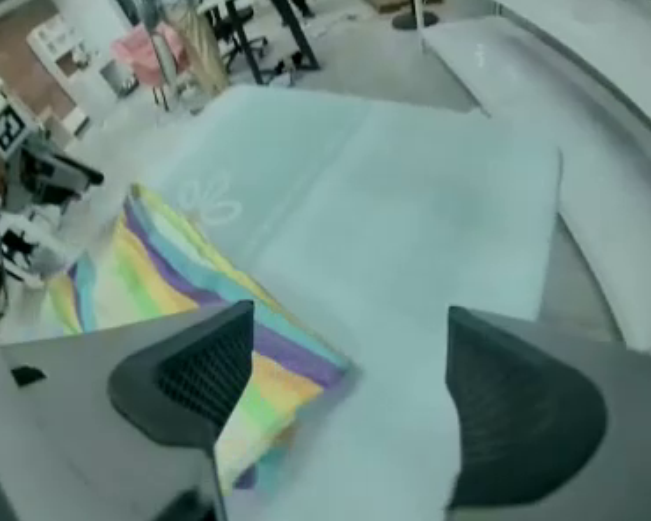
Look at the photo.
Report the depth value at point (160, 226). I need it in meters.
It's about 0.356 meters away.

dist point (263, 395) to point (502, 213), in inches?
Approximately 10.3 inches.

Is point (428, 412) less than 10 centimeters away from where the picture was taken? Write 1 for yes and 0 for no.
0

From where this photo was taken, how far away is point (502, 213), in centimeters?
It's about 21.2 centimeters away.

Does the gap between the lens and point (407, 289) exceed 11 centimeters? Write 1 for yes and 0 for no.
1

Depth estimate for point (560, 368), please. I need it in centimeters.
Close to 4.4 centimeters.

